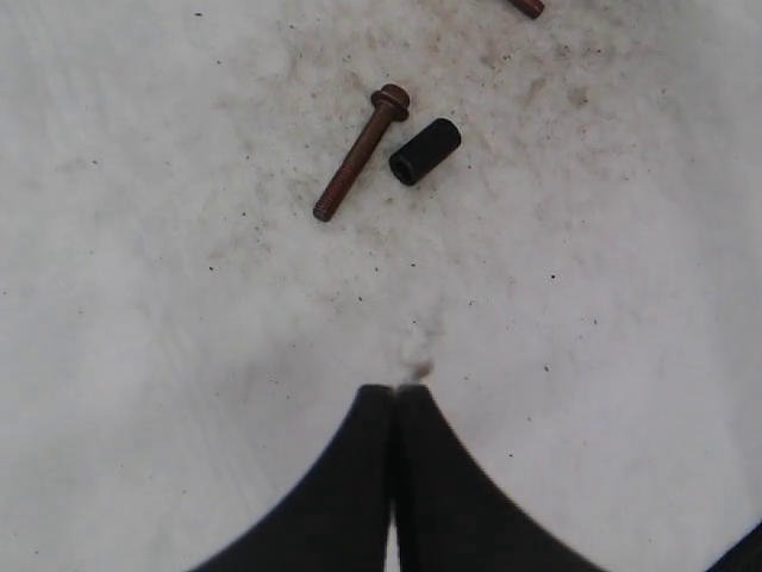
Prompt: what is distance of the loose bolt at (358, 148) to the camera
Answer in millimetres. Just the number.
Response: 275

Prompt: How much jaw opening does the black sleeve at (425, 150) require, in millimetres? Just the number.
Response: 17

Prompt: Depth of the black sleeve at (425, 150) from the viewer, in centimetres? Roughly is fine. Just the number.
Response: 28

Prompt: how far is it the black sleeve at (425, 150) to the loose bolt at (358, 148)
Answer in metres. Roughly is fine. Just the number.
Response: 0.03

